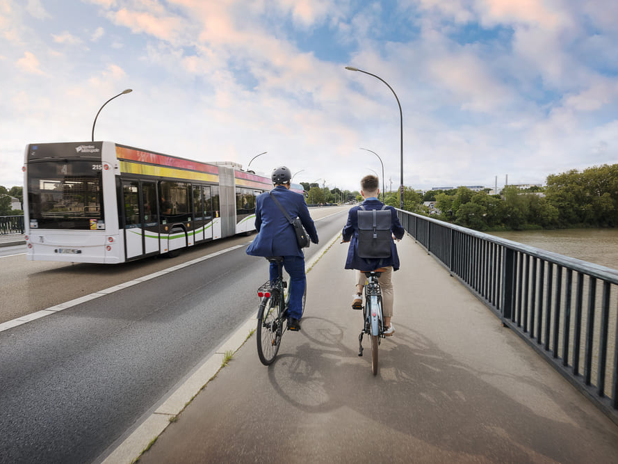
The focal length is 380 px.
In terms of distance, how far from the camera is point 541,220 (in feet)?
227

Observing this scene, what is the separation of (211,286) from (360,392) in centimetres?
480

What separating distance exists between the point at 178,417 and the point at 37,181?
830 cm

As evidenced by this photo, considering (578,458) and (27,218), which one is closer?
(578,458)

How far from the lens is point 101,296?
6413 millimetres

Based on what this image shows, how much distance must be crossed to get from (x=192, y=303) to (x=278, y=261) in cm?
277

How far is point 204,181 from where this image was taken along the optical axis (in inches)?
518

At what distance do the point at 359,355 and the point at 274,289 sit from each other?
3.40 ft

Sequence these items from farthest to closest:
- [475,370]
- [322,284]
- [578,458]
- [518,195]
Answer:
[518,195] → [322,284] → [475,370] → [578,458]

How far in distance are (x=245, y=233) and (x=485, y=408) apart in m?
16.7

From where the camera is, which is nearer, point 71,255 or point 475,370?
point 475,370

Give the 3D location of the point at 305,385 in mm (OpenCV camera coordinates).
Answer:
(-29, 1241, 3064)

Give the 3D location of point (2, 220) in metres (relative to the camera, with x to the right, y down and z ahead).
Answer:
(-16.16, -0.62, 19.74)

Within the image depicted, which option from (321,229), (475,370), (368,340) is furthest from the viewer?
(321,229)

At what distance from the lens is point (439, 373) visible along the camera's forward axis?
3254mm

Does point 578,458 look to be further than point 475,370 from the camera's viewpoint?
No

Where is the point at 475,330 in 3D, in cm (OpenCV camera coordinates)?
(191, 113, 436)

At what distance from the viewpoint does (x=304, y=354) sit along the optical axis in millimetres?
3701

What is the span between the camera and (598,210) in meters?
69.9

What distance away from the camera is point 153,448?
7.55ft

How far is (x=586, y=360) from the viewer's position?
2848 mm

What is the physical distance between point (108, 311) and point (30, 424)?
302 cm

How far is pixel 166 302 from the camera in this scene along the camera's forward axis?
19.6 ft
